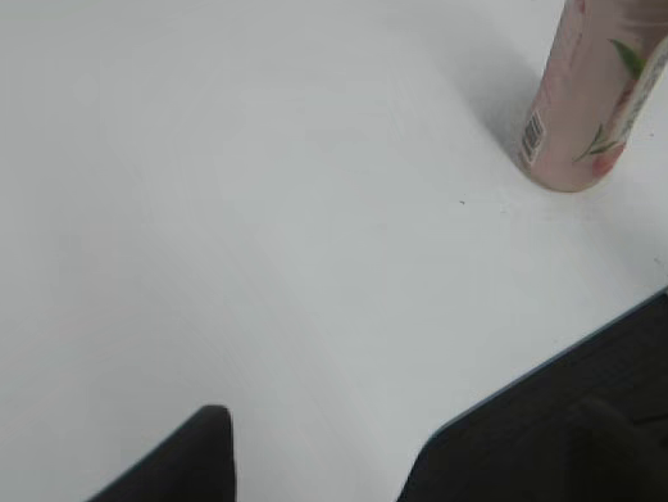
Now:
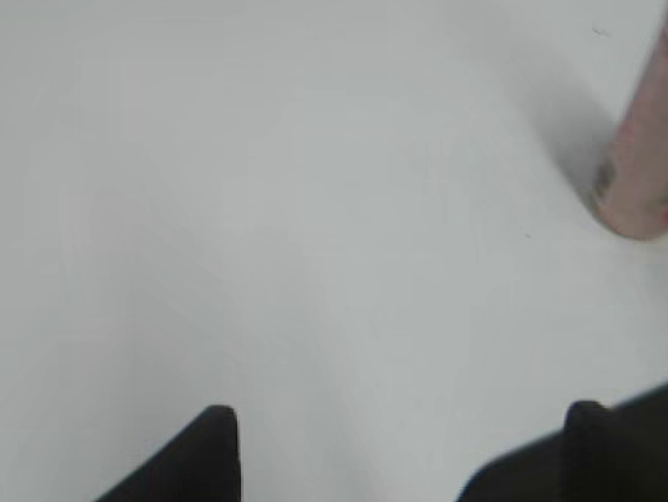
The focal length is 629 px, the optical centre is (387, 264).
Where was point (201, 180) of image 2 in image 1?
[177, 189]
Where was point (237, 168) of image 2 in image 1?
[214, 176]
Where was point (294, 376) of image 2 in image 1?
[281, 386]
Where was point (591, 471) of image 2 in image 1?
on the gripper
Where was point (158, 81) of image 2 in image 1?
[128, 89]
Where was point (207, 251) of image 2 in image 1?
[186, 261]
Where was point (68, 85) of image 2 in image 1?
[36, 97]
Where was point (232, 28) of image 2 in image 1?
[202, 32]
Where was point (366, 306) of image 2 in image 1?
[350, 310]
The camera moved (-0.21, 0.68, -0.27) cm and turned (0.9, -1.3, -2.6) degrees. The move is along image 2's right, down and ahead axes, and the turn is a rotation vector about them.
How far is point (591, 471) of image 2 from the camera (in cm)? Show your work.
In image 1: it moves with the camera, so can't triangulate
Depth by eye ~ 10.3 cm
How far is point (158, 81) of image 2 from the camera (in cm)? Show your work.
In image 1: (128, 89)
Lens distortion: small
Corrected for the turn = (128, 89) rotated by (-0.9, 1.3, 2.6) degrees = (153, 90)
Parallax in y = 90 - 81 = 9 px, too small to triangulate
Depth by eye ~ 42.7 cm
